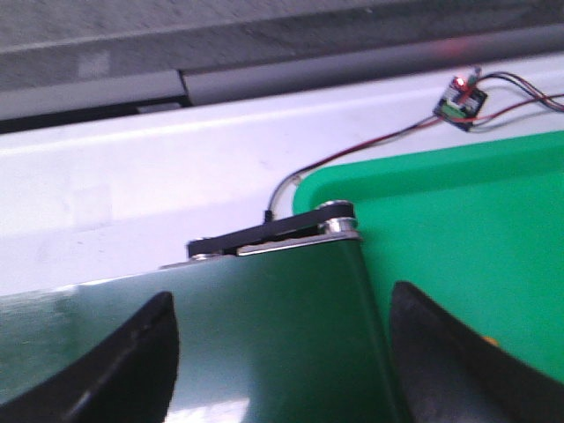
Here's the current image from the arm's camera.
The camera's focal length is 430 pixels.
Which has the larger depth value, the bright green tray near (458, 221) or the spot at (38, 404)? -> The bright green tray near (458, 221)
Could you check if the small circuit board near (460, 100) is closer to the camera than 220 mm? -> Nope
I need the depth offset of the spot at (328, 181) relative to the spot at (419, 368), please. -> 243 mm
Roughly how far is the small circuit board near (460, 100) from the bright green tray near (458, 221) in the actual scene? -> 119 mm
